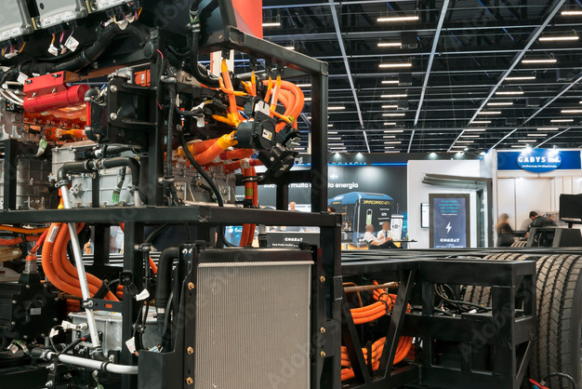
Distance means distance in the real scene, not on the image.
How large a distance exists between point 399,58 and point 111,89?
18238mm

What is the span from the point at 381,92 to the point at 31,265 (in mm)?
21100

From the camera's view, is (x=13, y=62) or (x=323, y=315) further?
(x=13, y=62)

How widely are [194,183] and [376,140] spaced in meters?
33.0

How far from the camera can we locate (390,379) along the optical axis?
3.19m

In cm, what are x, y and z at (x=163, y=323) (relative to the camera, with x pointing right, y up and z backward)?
(-40, -40, -204)

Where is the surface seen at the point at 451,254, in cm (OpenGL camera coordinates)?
(116, -43, -493)

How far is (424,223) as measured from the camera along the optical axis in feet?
57.2

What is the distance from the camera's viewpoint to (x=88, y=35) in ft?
9.19

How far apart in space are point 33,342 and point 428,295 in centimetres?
192

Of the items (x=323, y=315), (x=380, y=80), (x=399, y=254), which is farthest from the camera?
(x=380, y=80)

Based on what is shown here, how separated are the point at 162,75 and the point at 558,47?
17.4 meters

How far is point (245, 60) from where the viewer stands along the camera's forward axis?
18325mm

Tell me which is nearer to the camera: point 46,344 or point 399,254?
point 46,344

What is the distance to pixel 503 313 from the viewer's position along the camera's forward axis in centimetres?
318

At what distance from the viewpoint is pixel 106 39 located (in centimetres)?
265

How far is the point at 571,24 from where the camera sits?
15.7 metres

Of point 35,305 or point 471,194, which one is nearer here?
point 35,305

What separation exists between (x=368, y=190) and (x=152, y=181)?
21.0 meters

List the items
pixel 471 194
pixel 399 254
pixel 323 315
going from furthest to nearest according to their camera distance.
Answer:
1. pixel 471 194
2. pixel 399 254
3. pixel 323 315

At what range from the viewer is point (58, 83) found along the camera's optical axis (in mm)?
2774

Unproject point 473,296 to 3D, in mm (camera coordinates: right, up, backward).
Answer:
(1045, -583, -3905)

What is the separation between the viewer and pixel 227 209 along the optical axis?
2.15 metres
